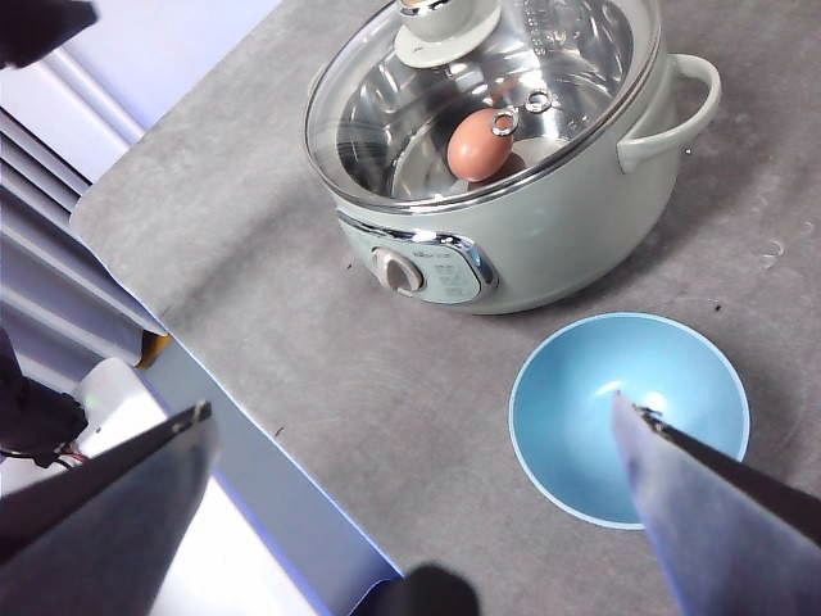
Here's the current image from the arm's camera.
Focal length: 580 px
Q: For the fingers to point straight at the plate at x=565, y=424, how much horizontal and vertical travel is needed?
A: right: 0.088 m, down: 0.122 m
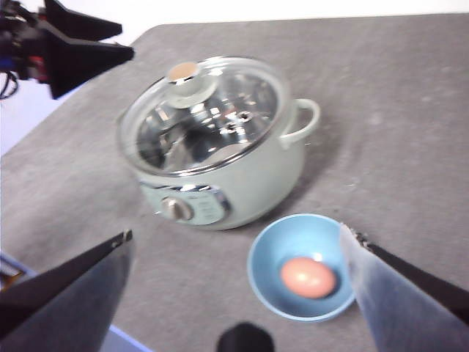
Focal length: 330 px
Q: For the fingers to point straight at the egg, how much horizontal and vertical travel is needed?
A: right: 0.074 m, down: 0.156 m
